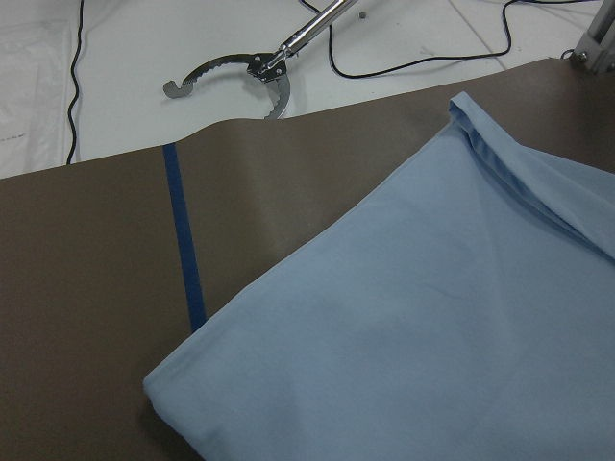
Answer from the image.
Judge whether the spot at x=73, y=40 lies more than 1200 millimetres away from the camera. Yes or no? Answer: No
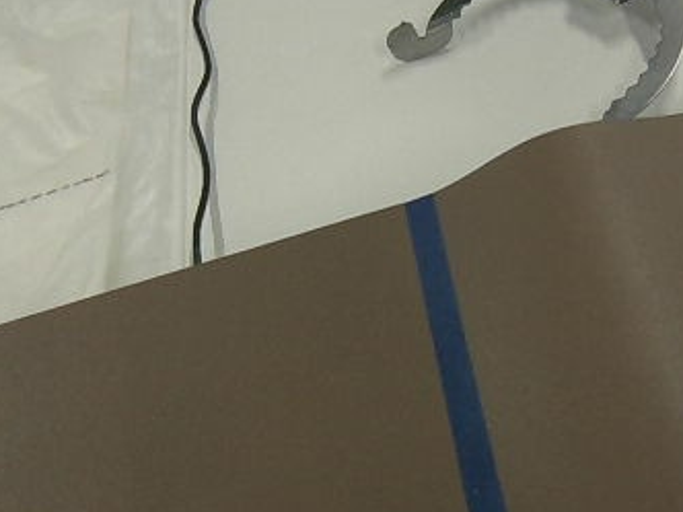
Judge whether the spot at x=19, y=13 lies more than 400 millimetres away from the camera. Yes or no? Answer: Yes
